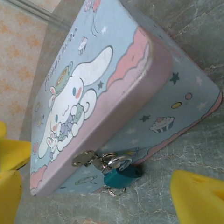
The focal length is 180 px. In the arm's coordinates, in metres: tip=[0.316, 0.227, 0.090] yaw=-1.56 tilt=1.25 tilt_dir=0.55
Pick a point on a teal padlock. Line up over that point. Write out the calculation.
Teal padlock: pixel (122, 176)
Where the gripper would land: (183, 187)
Offset right in the picture ≈ -0.040 m
Offset up in the picture ≈ 0.011 m
Picture right, in the arm's axes = (cos(yaw), sin(yaw)) = (cos(-1.56), sin(-1.56)) = (0.011, -1.000)
Picture up, in the arm's axes = (-sin(yaw), cos(yaw)) = (1.000, 0.011)
Move = offset right * picture right + offset up * picture up = -0.040 * (0.011, -1.000) + 0.011 * (1.000, 0.011) = (0.011, 0.040) m
New position = tip + move = (0.316, 0.227) + (0.011, 0.040) = (0.327, 0.267) m
Distance to move = sqrt(0.011^2 + 0.040^2) = 0.041 m
Already lined up (within 0.02 m)? 0.041 >= 0.02, so no
